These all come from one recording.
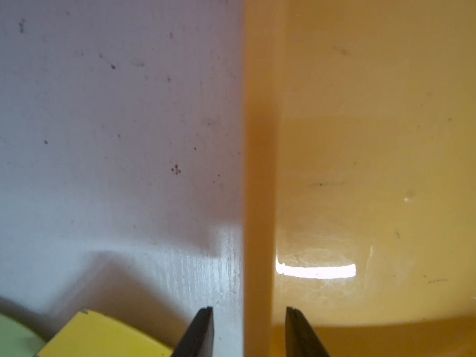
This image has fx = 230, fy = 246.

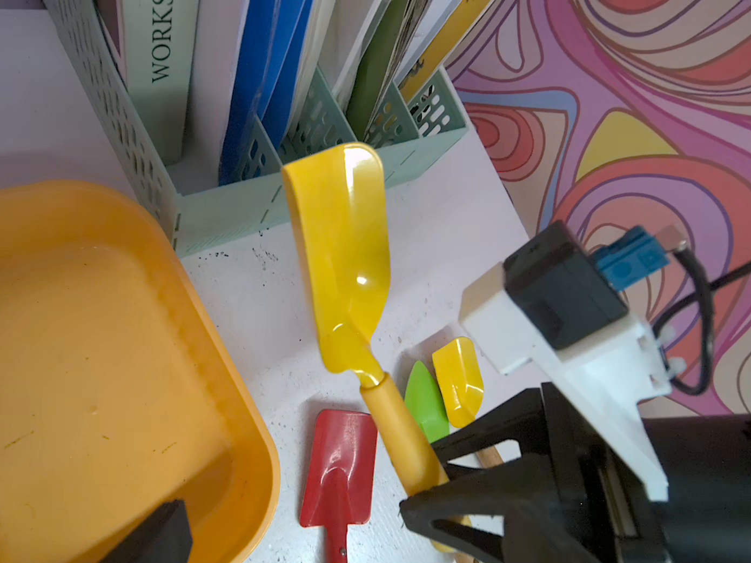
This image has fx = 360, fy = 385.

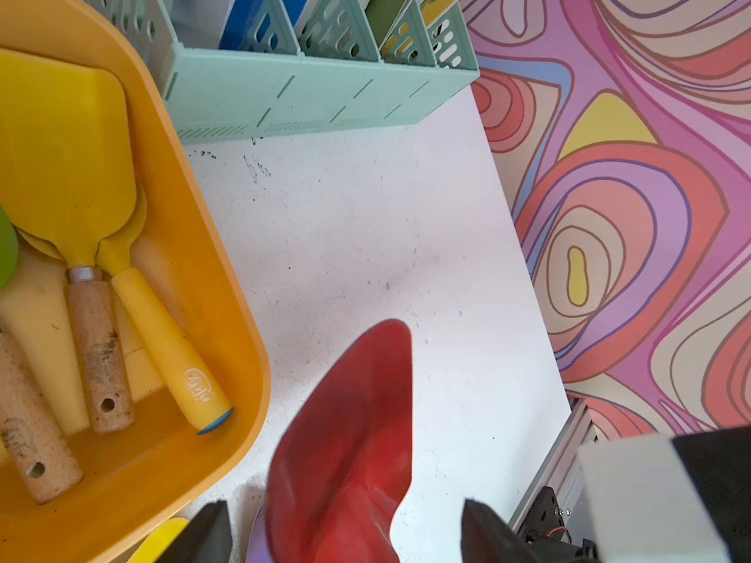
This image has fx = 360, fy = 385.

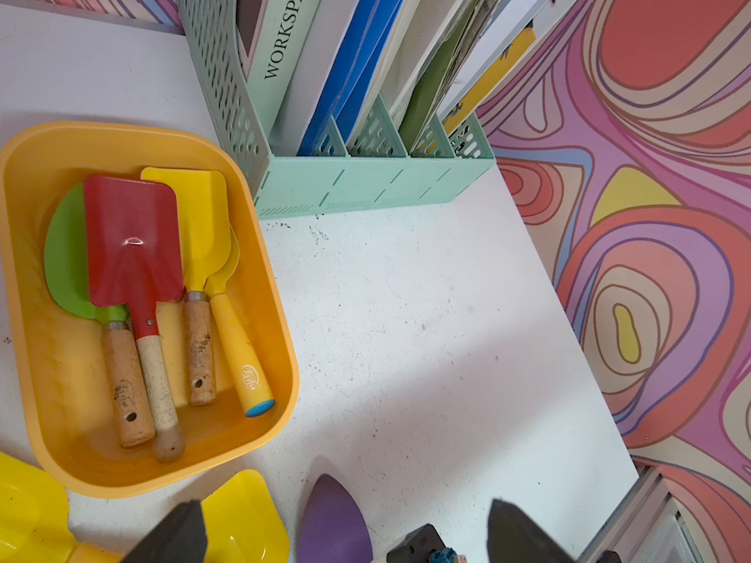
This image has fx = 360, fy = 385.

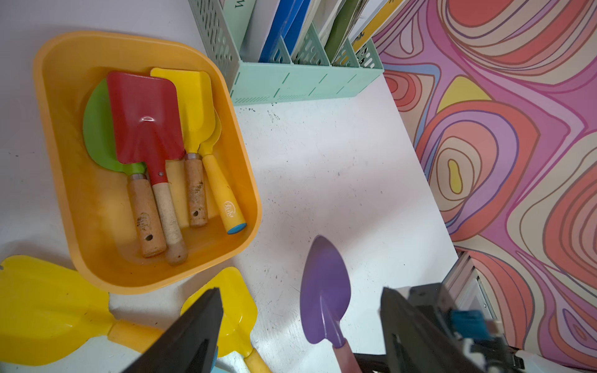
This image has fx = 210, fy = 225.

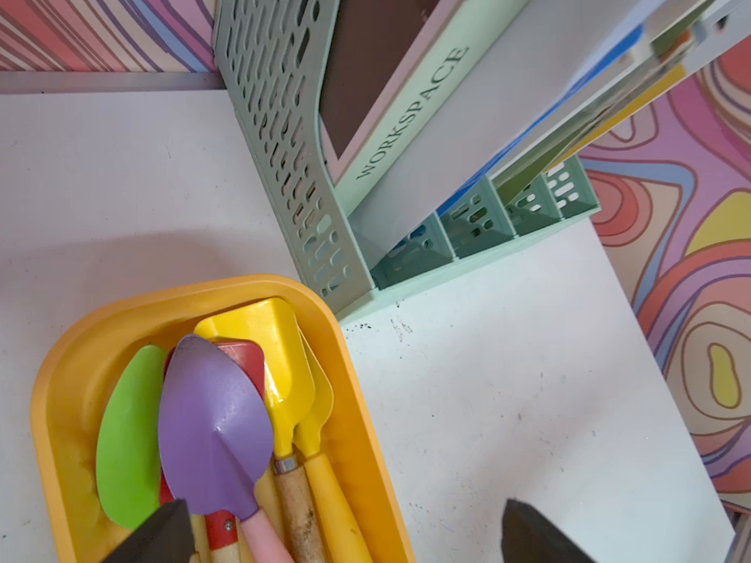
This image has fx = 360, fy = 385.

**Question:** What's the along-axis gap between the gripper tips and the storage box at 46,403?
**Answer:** 2.7 inches

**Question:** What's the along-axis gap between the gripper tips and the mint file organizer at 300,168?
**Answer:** 8.5 inches

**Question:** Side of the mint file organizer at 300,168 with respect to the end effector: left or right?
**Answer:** left

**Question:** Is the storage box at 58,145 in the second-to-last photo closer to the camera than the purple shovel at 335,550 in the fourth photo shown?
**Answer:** yes

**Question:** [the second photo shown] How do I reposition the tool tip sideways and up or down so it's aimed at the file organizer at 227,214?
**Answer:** left by 3.4 inches, then up by 1.2 inches

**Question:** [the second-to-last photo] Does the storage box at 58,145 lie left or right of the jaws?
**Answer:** left

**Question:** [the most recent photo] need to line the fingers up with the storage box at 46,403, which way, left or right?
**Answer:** left

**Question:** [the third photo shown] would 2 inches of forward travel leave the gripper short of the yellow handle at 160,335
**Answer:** yes

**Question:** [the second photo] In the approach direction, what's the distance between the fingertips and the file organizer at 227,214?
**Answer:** 8.5 inches

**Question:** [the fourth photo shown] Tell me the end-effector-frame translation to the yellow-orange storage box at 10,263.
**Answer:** left by 7.9 inches, then up by 0.7 inches, then forward by 5.8 inches

